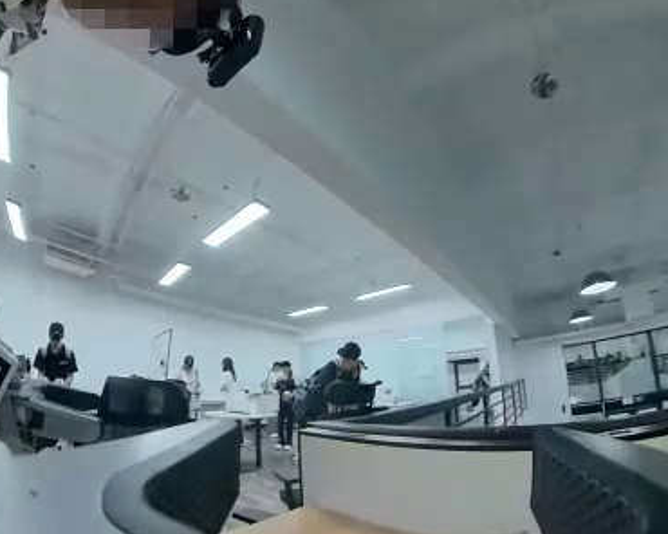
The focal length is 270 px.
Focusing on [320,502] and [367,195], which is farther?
[367,195]

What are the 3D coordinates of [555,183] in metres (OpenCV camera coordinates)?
(2.667, -1.121, 2.690)

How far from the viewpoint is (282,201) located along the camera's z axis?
3.765 metres

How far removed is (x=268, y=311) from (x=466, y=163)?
5377mm

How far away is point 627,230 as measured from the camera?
292.4cm

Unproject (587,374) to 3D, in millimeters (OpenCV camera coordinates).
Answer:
(5371, 2213, 4067)

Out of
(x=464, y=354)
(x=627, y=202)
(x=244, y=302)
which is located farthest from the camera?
(x=244, y=302)

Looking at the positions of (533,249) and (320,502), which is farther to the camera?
(533,249)

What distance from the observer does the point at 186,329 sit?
17.093 ft

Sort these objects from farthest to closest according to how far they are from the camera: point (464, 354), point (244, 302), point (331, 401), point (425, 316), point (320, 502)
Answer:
point (244, 302) > point (425, 316) > point (464, 354) > point (331, 401) > point (320, 502)

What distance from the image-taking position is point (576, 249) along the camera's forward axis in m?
3.480

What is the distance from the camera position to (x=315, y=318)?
641.6 cm

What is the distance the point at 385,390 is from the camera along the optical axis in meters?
4.890

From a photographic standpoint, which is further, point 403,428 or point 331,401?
point 331,401

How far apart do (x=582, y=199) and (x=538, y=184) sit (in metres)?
0.805

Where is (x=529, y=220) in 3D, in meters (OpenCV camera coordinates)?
(2.800, -0.739, 3.366)

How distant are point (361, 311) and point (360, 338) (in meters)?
0.592

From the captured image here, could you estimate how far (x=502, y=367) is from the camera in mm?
4152

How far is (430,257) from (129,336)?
208.31 inches

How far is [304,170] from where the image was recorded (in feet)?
4.509

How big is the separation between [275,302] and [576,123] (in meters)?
6.396

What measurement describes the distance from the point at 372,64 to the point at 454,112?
0.872 metres

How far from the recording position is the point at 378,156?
1568 mm
